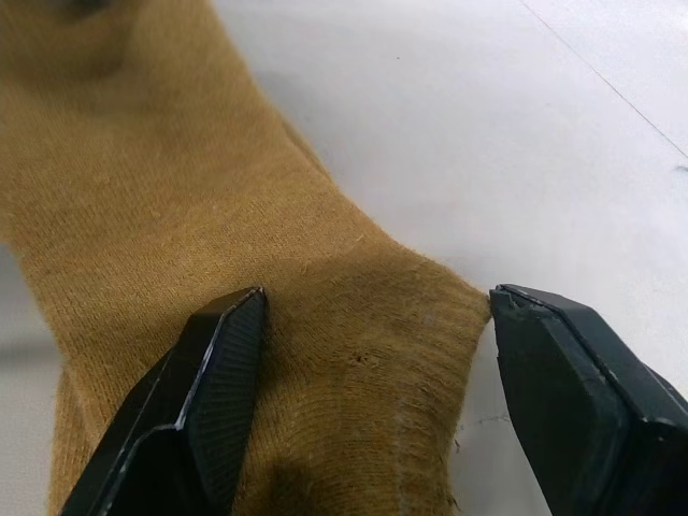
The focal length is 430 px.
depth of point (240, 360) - 80 mm
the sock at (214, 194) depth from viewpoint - 111 mm
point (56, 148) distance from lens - 108 mm
